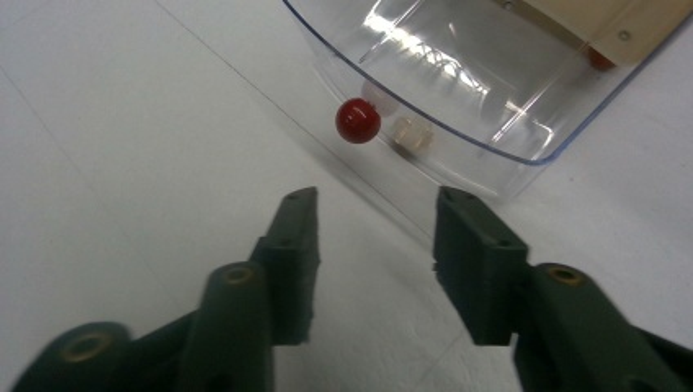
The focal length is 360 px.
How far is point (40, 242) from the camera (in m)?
0.161
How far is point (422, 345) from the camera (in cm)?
13.1
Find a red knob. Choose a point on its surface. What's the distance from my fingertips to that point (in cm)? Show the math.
Where the fingertips would meet: at (373, 216), depth ~ 11.2 cm
Red knob: at (357, 120), depth ~ 13.1 cm
Ahead = object depth - fingertip depth = 13.1 - 11.2 = 1.9 cm
Right of the fingertips ~ -0.5 cm
Down from the fingertips ~ -3.4 cm
Total distance = sqrt(ahead**2 + right**2 + down**2) = sqrt(1.9**2 + (-0.5)**2 + (-3.4)**2) = 3.9 cm
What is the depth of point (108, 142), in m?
0.178
